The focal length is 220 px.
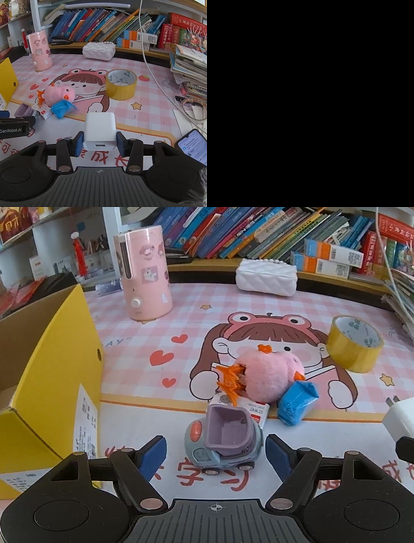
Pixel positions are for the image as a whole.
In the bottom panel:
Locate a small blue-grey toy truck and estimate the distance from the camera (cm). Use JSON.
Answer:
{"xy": [223, 442], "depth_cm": 15.1}

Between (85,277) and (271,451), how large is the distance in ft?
2.52

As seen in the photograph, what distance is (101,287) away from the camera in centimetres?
48.9

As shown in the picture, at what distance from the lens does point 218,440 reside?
0.15m

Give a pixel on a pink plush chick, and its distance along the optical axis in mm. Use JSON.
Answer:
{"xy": [268, 375], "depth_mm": 192}

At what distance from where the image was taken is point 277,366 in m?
0.19

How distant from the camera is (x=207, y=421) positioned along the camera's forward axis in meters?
0.15

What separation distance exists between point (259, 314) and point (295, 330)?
0.237 feet

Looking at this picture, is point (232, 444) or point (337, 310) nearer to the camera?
point (232, 444)

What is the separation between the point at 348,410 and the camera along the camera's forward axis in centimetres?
20.3

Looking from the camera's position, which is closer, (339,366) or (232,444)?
(232,444)

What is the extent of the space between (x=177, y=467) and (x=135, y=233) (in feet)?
1.03

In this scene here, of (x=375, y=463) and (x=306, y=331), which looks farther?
(x=306, y=331)

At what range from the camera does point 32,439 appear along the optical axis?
100 mm

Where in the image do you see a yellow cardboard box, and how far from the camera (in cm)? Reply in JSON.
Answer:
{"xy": [65, 370], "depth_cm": 16.3}

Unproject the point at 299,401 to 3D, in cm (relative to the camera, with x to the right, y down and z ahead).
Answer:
(8.2, 2.3, 18.4)

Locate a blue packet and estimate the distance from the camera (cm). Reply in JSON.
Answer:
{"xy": [297, 402], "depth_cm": 18.3}

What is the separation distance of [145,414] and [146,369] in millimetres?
72

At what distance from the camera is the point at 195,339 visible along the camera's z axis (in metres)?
0.31

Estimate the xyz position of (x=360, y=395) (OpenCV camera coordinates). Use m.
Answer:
(0.181, 0.022, 0.218)

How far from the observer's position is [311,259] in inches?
16.39

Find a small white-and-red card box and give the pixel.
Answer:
(253,412)
